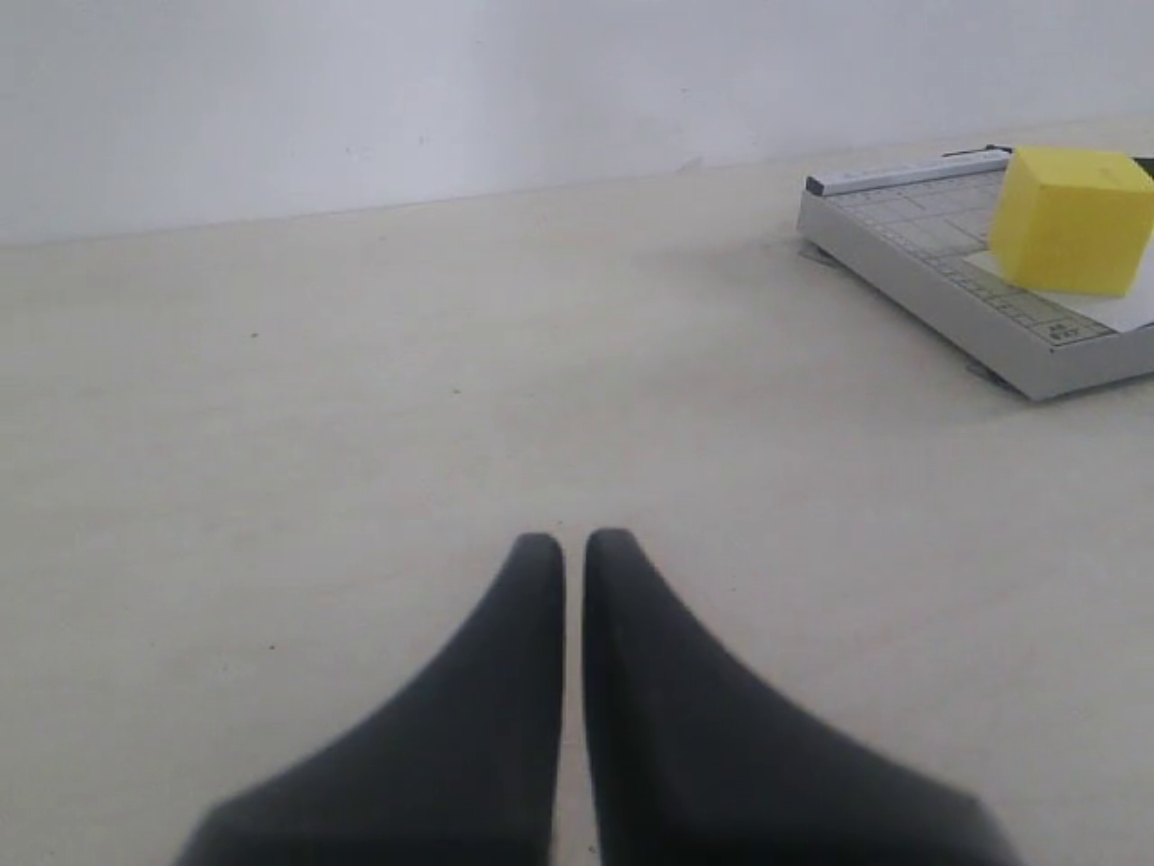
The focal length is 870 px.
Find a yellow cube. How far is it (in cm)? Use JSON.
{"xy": [1071, 226], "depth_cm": 46.0}
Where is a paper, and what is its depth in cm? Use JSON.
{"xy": [1124, 314], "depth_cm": 46.0}
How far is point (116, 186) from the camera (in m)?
0.596
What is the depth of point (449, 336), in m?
0.505
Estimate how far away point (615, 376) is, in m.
0.474
